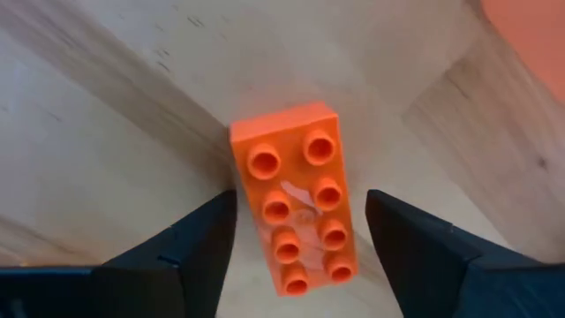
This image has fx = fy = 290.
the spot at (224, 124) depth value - 10 centimetres
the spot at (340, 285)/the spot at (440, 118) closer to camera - the spot at (440, 118)
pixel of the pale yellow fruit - no pale yellow fruit in view
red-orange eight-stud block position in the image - (296, 208)
